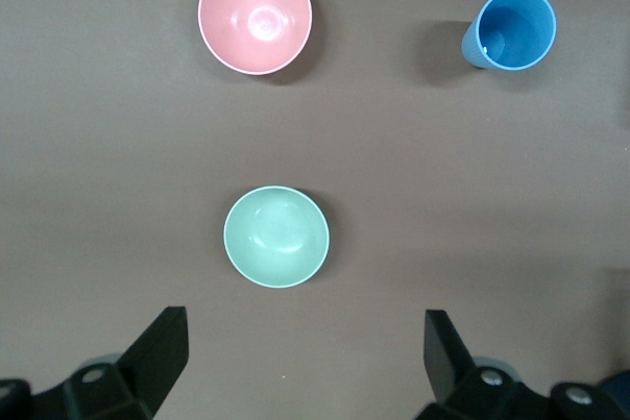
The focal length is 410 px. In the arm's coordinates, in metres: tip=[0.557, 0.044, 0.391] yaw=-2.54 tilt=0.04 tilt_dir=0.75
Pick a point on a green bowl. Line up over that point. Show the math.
Green bowl: at (276, 231)
Spot straight below the gripper: (338, 179)
Gap right in the picture ≈ -0.087 m
Gap up in the picture ≈ -0.072 m
Picture right, in the arm's axes = (cos(yaw), sin(yaw)) = (cos(-2.54), sin(-2.54)) = (-0.824, -0.566)
Picture up, in the arm's axes = (-sin(yaw), cos(yaw)) = (0.566, -0.824)
Move = gap right × picture right + gap up × picture up = -0.087 × (-0.824, -0.566) + (-0.072) × (0.566, -0.824) = (0.031, 0.109) m
Target = tip + move = (0.557, 0.044) + (0.031, 0.109) = (0.588, 0.153) m
Length of the move = √(0.031² + 0.109²) = 0.113 m
Lined up to begin with (within 0.02 m)? 0.113 ≥ 0.02, so no
